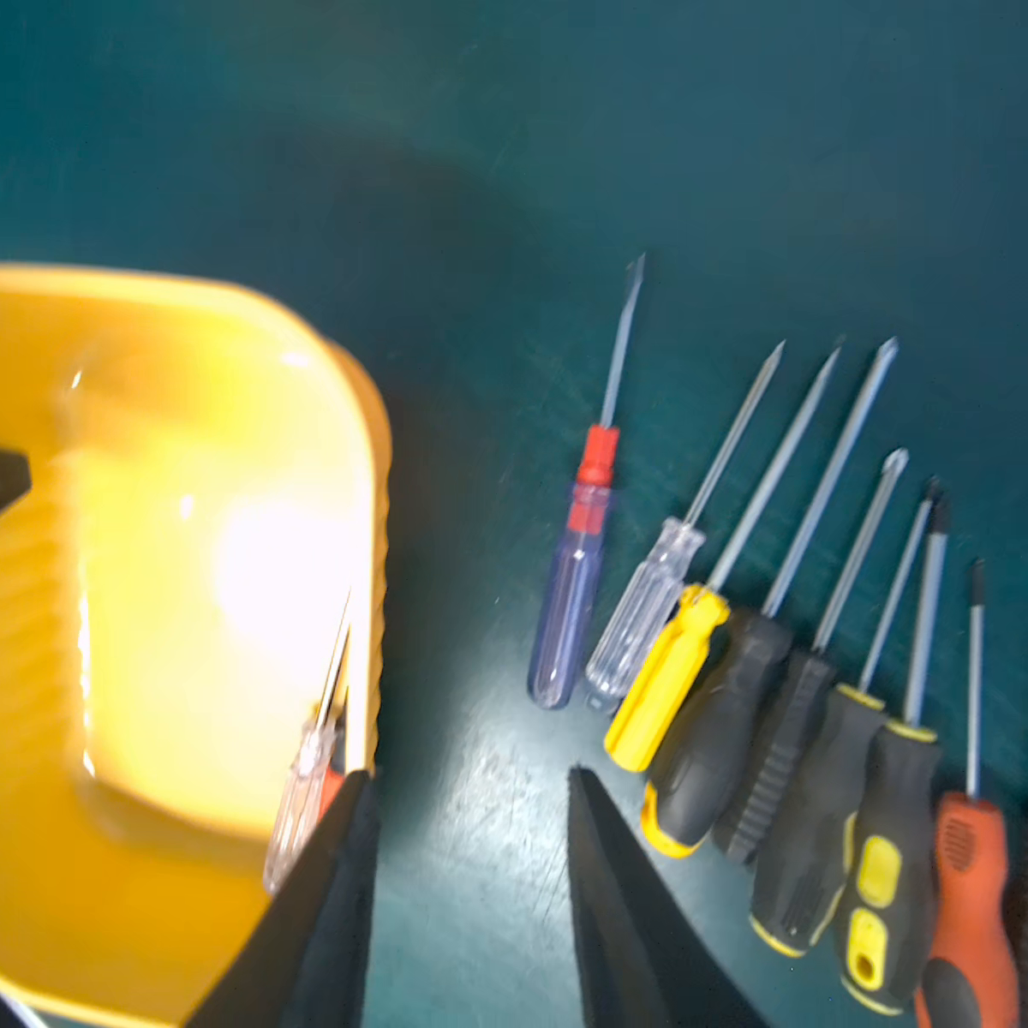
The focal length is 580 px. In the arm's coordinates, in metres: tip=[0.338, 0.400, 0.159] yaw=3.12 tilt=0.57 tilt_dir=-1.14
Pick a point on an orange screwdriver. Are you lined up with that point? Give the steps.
Orange screwdriver: at (969, 979)
Going straight down, the gripper lands at: (550, 659)
Error right in the picture ≈ 0.131 m
Error up in the picture ≈ -0.085 m
Picture right, in the arm's axes = (cos(yaw), sin(yaw)) = (cos(3.12), sin(3.12)) = (-1.000, 0.022)
Picture up, in the arm's axes = (-sin(yaw), cos(yaw)) = (-0.022, -1.000)
Move = error right · picture right + error up · picture up = 0.131 · (-1.000, 0.022) + (-0.085) · (-0.022, -1.000) = (-0.129, 0.088) m
Target = tip + move = (0.338, 0.400) + (-0.129, 0.088) = (0.209, 0.488) m
Length of the move = √((-0.129)² + 0.088²) = 0.156 m
Lined up (within 0.02 m)? 0.156 ≥ 0.02, so no
